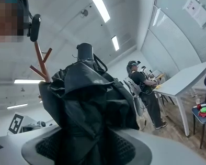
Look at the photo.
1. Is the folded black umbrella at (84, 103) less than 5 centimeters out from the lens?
No.
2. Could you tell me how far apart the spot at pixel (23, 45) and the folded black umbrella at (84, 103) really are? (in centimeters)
332.8 centimeters.
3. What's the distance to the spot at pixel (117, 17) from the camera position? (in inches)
124.4 inches.
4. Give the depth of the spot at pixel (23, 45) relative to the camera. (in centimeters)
167.8 centimeters.
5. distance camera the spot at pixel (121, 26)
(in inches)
150.6 inches.
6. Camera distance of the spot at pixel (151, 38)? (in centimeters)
301.1 centimeters.
